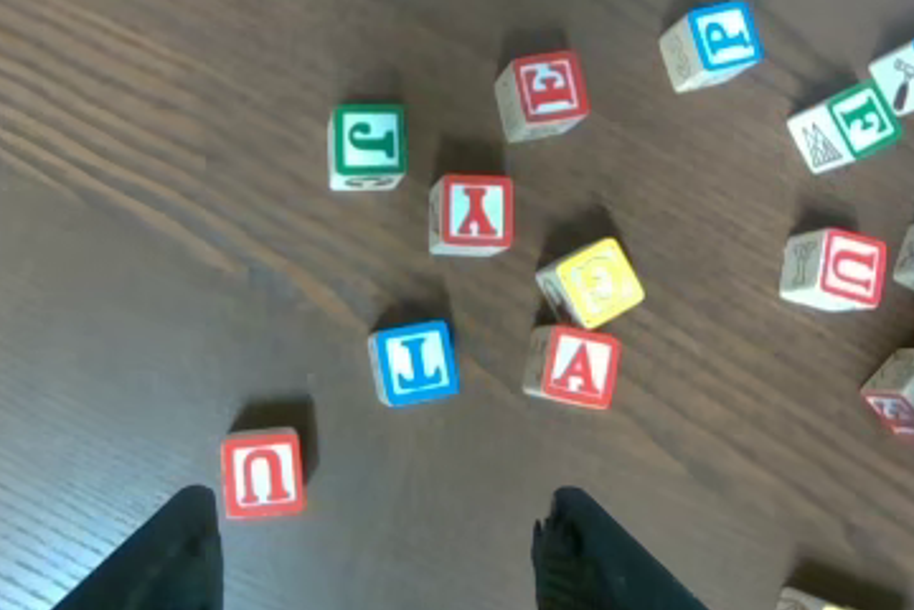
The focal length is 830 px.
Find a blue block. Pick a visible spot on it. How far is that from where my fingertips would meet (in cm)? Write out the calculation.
Where the fingertips would meet: at (366, 535), depth ~ 9.5 cm
Blue block: at (410, 352), depth ~ 33.6 cm
Ahead = object depth - fingertip depth = 33.6 - 9.5 = 24.1 cm
Right of the fingertips ~ 1.5 cm
Down from the fingertips ~ 1.1 cm
Straight-line distance = sqrt(ahead**2 + right**2 + down**2) = sqrt(24.1**2 + 1.5**2 + 1.1**2) = 24.2 cm
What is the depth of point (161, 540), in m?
0.08
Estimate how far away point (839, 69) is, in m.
0.41
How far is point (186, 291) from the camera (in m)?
0.36
